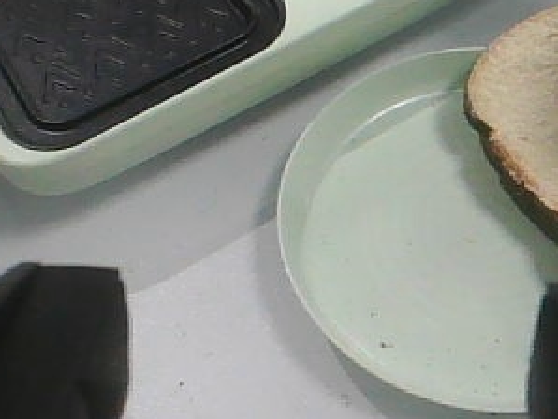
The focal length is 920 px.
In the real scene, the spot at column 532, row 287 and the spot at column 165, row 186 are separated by 178 mm, point to point.
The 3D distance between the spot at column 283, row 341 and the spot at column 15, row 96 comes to 160 mm.
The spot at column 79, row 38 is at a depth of 432 mm.
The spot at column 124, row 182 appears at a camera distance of 453 mm.
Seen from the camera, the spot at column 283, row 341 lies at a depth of 399 mm.
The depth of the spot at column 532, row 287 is 396 mm.
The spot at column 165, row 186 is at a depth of 449 mm.
